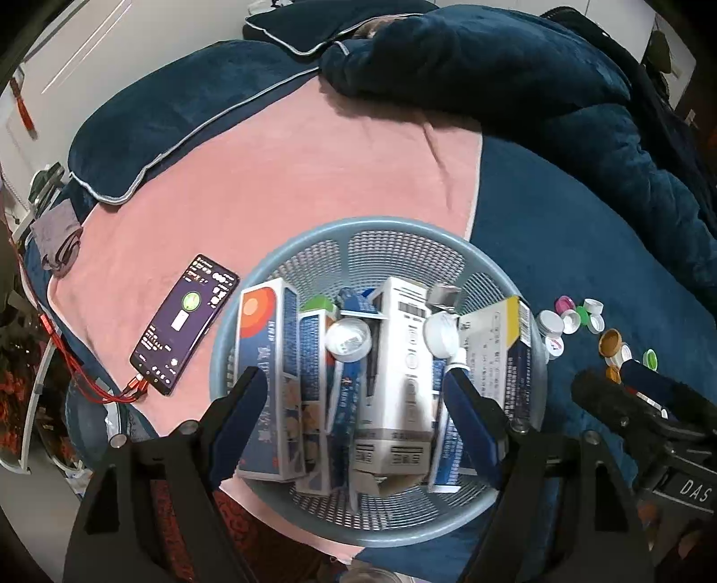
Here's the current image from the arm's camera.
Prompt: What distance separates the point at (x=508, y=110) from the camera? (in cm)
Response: 38.6 centimeters

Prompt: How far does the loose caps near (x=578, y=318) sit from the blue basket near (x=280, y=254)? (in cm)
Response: 35.2 centimeters

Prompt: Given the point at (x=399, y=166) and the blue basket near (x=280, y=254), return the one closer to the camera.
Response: the blue basket near (x=280, y=254)

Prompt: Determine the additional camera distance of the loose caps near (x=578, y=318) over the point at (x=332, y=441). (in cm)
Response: 10.9 centimeters

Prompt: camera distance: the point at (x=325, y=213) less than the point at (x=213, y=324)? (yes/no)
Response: no

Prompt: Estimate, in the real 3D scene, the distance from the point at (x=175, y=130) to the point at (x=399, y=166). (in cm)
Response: 40.8 centimeters

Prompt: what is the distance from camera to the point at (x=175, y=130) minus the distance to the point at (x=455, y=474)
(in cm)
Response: 20.3 centimeters

